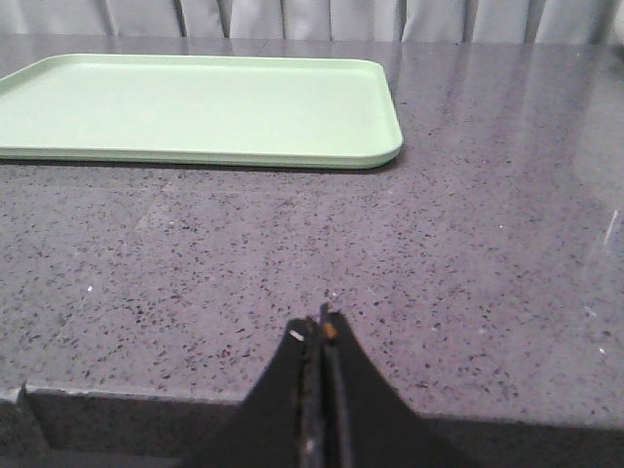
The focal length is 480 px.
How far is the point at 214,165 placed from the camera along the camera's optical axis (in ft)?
1.125

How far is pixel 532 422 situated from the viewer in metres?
0.169

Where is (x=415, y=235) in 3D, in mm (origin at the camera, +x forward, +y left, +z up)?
(267, -59, -7)

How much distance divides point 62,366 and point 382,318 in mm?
131

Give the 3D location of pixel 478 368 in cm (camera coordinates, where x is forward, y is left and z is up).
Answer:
(18.8, -6.6, -5.6)

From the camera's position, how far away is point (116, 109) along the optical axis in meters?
0.428

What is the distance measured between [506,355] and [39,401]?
180mm

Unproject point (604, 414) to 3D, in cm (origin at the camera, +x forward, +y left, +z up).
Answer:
(17.1, -10.5, -6.8)

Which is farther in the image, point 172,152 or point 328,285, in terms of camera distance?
point 172,152

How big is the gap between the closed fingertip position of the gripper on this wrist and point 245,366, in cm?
8.1

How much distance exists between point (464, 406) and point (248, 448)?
131 millimetres

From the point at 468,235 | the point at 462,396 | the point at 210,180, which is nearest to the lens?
the point at 462,396

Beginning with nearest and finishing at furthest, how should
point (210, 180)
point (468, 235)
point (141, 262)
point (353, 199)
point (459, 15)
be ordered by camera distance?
point (141, 262) → point (468, 235) → point (353, 199) → point (210, 180) → point (459, 15)

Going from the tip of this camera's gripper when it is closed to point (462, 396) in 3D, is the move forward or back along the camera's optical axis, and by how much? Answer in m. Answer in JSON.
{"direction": "forward", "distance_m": 0.060}

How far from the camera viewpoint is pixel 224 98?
45.7 centimetres

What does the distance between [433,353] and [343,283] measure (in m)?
0.055

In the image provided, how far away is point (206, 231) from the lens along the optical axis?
27.0cm

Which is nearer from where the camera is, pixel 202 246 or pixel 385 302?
pixel 385 302

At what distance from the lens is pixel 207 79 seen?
514mm

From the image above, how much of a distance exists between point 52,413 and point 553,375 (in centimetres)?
19.1

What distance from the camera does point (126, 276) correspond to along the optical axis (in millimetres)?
236

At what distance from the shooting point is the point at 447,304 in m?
0.219

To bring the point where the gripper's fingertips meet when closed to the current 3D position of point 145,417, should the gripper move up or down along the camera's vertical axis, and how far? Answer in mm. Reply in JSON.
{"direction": "down", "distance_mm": 41}

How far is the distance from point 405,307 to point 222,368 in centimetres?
8.4

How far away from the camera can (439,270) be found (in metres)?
0.240

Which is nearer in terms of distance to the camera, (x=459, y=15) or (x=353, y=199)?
(x=353, y=199)

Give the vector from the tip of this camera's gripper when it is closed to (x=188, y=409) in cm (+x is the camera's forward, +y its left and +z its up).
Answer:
(6.1, 4.7, -3.6)
